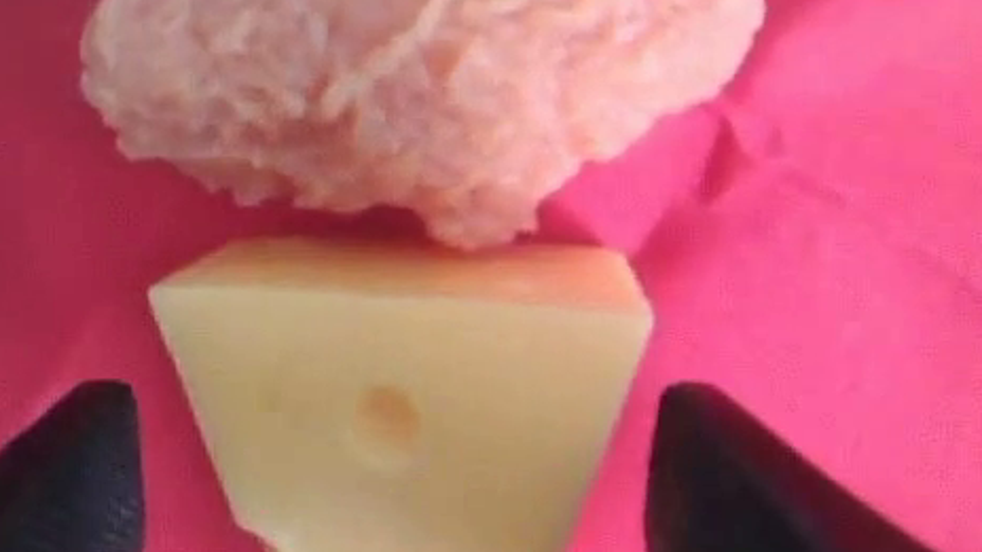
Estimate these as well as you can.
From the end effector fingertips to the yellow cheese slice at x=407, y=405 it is 17 mm.
